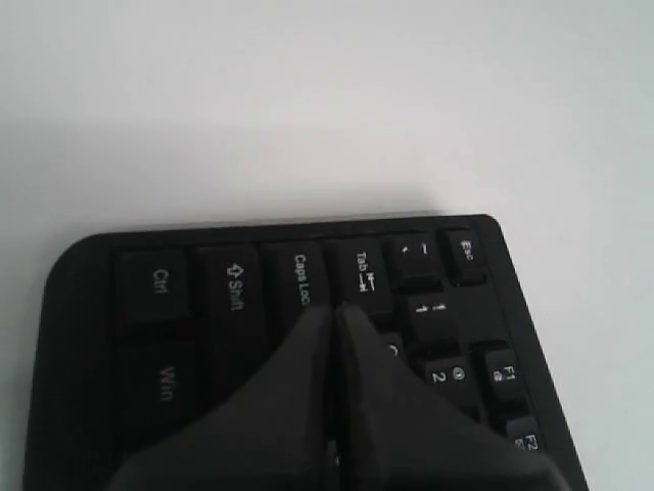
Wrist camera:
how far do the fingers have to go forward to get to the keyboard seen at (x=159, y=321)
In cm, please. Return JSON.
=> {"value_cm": 0.8}
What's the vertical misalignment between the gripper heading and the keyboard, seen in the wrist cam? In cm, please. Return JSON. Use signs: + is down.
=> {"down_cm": -0.8}
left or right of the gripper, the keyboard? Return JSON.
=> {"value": "left"}
